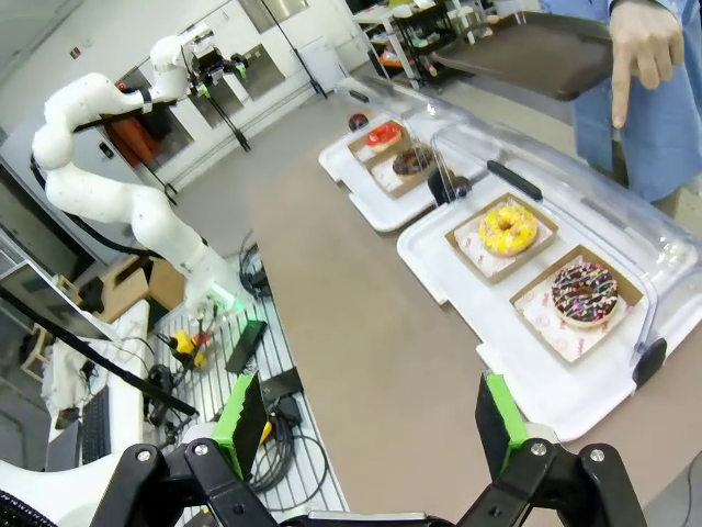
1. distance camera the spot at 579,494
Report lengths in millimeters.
About 84 millimeters
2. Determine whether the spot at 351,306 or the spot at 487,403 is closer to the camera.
The spot at 487,403
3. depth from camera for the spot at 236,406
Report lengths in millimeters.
About 128 millimeters
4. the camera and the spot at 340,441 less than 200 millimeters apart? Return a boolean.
False
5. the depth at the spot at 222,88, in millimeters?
About 3733 millimeters
